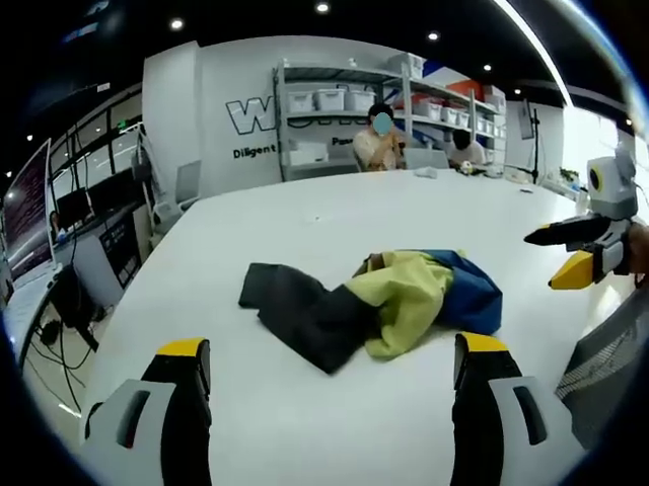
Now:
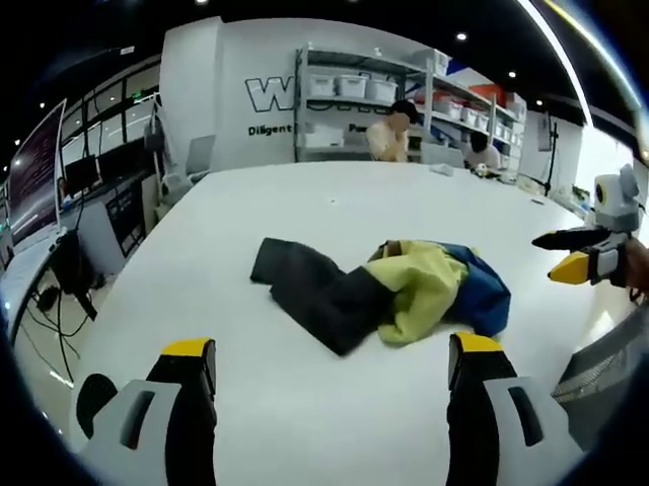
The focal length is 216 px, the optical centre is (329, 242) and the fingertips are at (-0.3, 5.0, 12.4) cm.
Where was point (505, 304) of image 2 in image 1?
[497, 304]
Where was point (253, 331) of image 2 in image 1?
[243, 354]
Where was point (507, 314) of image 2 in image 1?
[500, 314]
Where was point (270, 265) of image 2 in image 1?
[257, 290]
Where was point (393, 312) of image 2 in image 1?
[380, 326]
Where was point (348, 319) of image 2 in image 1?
[333, 337]
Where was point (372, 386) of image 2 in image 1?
[362, 401]
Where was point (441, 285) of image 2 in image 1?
[424, 294]
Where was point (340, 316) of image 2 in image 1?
[323, 336]
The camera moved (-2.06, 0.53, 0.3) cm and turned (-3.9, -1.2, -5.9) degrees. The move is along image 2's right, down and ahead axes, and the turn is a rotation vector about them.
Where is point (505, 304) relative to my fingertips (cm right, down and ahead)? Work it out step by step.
In image 1: (497, 304)
Lens distortion: too large to triangulate
Depth by eye ≈ 19.1 cm
Right of the camera ≈ 21.7 cm
Down from the camera ≈ 7.6 cm
From the fingertips = (right, down, depth) − fingertips = (21.7, 7.6, 19.1) − (-0.3, 5.0, 12.4) = (22.0, 2.6, 6.7) cm
Would closing now pinch that exact spot? no
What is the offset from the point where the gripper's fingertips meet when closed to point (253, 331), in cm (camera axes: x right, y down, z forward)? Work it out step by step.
In image 1: (243, 354)
Lens distortion: too large to triangulate
Depth by eye ≈ 21.2 cm
Right of the camera ≈ -8.4 cm
Down from the camera ≈ 9.8 cm
From the fingertips = (right, down, depth) − fingertips = (-8.4, 9.8, 21.2) − (-0.3, 5.0, 12.4) = (-8.1, 4.8, 8.8) cm
Would closing now pinch that exact spot? no
